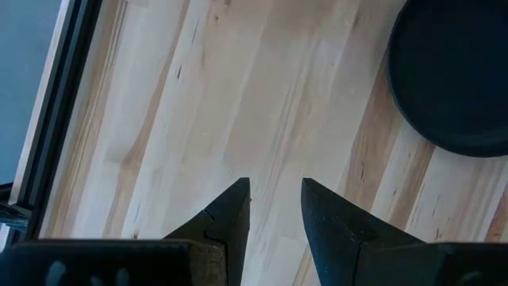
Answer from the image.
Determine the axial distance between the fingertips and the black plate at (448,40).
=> In the pointing direction, the distance still to close between the jaws and the black plate at (448,40) is 19.9 cm.
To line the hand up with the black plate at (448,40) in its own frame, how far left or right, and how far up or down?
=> The alignment correction needed for the black plate at (448,40) in the gripper frame is 19.6 cm to the right and 6.8 cm up.
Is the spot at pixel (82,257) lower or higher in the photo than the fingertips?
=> In the photo, the spot at pixel (82,257) appears lower than the fingertips.
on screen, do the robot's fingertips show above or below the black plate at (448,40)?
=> The robot's fingertips appear below the black plate at (448,40) in the shot.
